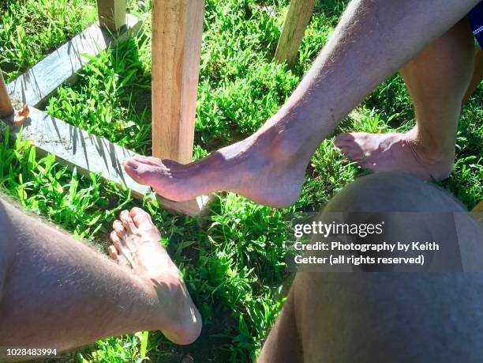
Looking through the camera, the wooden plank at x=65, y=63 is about 1.3 metres away.
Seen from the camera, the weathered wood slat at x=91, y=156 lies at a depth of 1.2 metres.
